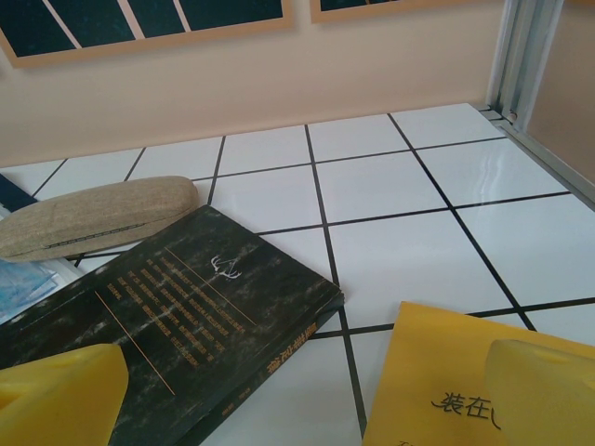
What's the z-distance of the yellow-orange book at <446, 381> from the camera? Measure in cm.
17 cm

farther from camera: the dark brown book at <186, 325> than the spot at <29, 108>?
no

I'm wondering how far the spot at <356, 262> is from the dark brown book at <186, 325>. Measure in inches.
5 in

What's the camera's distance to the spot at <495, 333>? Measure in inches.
7 in

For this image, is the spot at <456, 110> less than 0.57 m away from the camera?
yes

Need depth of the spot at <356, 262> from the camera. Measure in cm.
25 cm

